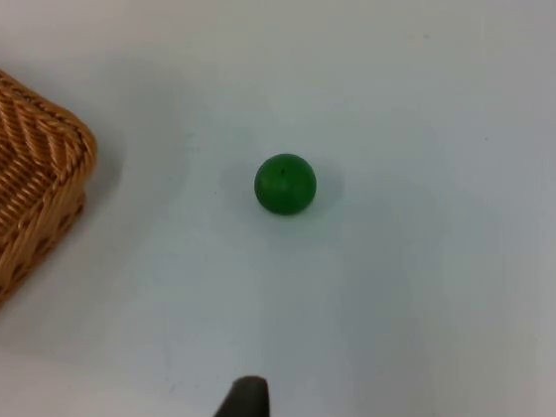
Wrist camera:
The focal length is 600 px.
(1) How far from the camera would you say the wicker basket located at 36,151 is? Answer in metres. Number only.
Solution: 0.452
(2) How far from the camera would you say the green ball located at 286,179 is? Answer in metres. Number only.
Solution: 0.420
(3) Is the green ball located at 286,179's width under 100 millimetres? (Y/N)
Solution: Y.
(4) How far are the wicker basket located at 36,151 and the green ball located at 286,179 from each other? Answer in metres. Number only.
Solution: 0.190
